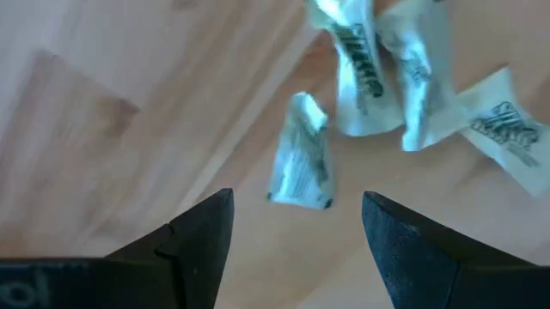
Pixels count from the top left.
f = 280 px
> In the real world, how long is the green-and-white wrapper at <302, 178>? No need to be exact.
5 cm
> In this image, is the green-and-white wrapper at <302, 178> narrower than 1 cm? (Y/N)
N
